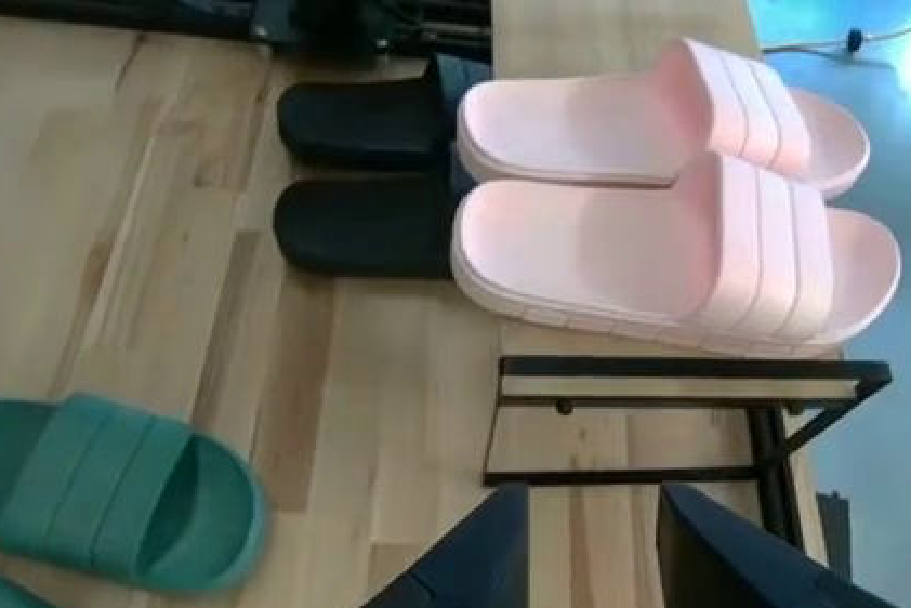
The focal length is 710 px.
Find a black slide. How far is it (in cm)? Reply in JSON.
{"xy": [377, 126], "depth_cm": 58.9}
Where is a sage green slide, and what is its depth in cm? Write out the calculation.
Pixel: (78, 479)
Endpoints: (28, 554), (70, 397)
Size in the image = √((70 − 28)² + (554 − 397)²) = 163 px
Real size ≈ 9.3 cm
Distance = focal length × real size ÷ size in the image = 710 × 9.3 ÷ 163 = 40.5 cm
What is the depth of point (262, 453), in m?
0.483
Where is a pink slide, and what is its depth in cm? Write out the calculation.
Pixel: (613, 130)
Endpoints: (461, 104), (858, 124)
Size in the image = √((858 − 461)² + (124 − 104)²) = 398 px
Real size ≈ 24.6 cm
Distance = focal length × real size ÷ size in the image = 710 × 24.6 ÷ 398 = 43.9 cm
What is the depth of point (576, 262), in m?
0.370
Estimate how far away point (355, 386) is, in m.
0.513
